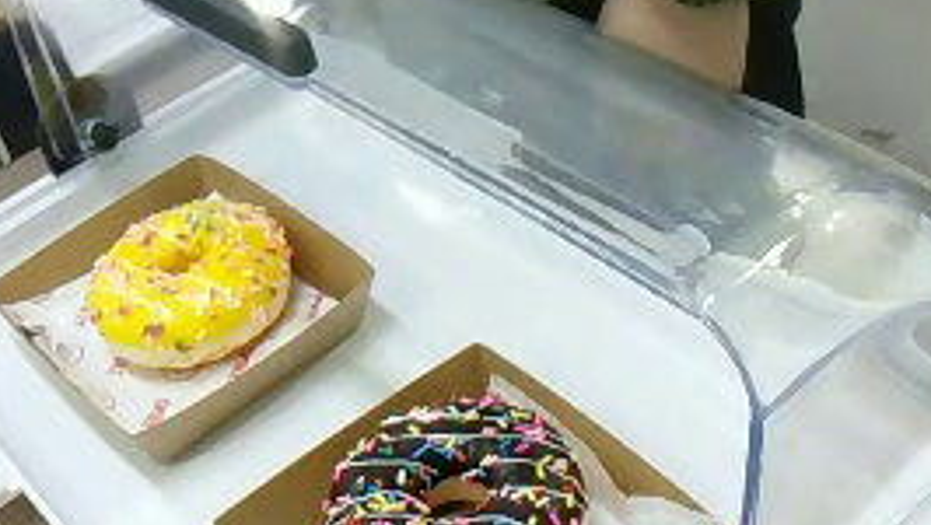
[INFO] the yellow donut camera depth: 56 cm.
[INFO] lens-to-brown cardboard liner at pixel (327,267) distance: 57 cm.
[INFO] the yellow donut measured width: 9 cm.
